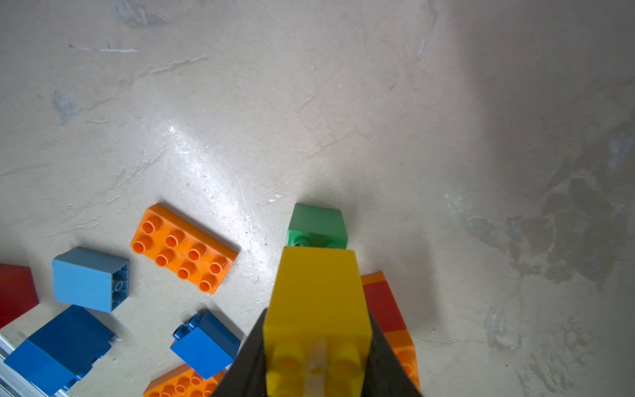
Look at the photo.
At what distance from the camera does the yellow lego brick located at (318, 292) appear? A rough figure will do. Reply in plain English. The depth of the yellow lego brick located at (318, 292) is 8 cm.
I'm trying to tell which is farther from the camera, the green brick located at (317, 223) or the point at (209, 296). Reply in plain English. In this photo, of the green brick located at (317, 223) and the point at (209, 296), the more distant one is the point at (209, 296).
Which sits closer to the camera, the point at (102, 337) or the point at (265, 165), in this frame? Reply in plain English. In this photo, of the point at (102, 337) and the point at (265, 165), the one closer to the camera is the point at (265, 165).
Which is closer: the point at (288, 332), the point at (121, 332)? Reply in plain English. When the point at (288, 332) and the point at (121, 332) are compared by distance to the camera, the closer is the point at (288, 332).
